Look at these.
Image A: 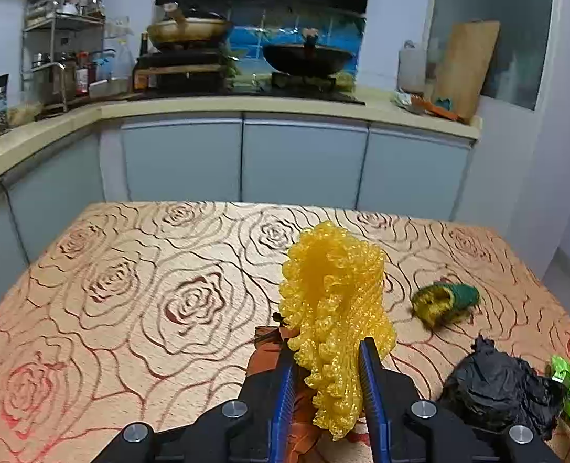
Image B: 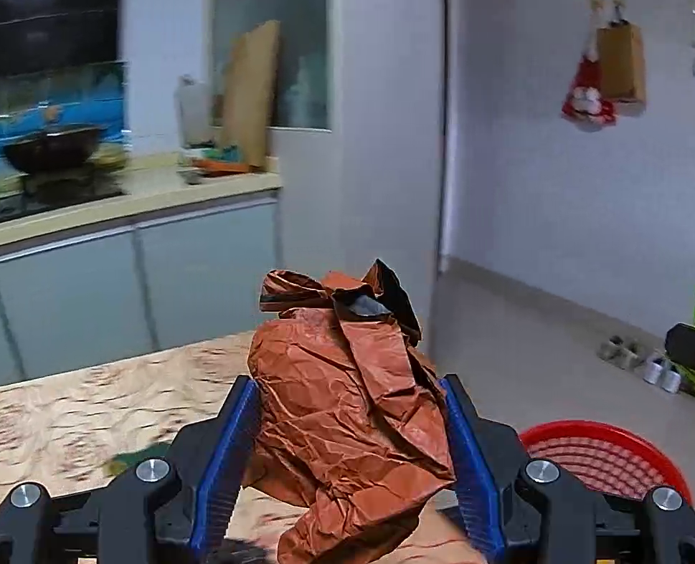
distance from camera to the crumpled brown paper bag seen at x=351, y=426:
12 cm.
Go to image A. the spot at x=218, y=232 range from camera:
39 cm.
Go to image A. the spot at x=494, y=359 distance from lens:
15 cm.
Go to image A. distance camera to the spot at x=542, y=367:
21 cm.
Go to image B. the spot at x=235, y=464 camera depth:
9 cm.
